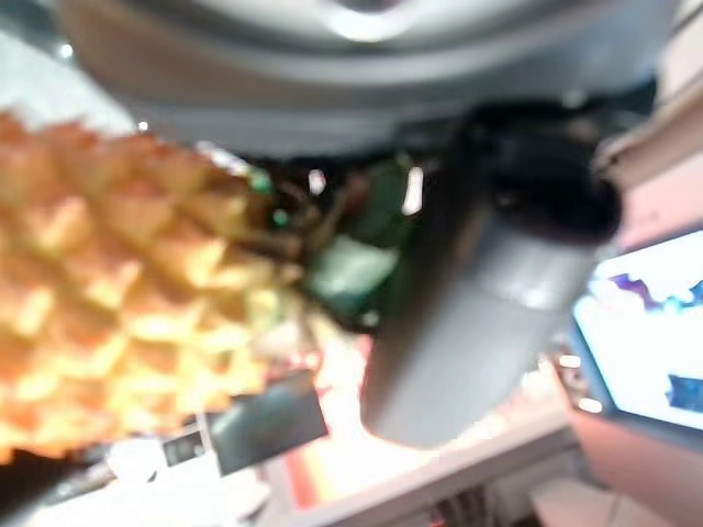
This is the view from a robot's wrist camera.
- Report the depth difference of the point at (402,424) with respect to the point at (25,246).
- 27mm.
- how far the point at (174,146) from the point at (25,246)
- 38mm.
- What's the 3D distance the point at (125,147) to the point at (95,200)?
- 18mm.
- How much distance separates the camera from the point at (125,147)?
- 79mm.
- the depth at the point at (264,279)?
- 84mm.
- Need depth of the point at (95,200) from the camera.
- 69mm.
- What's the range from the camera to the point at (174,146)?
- 84mm.
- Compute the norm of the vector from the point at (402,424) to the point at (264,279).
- 54mm.
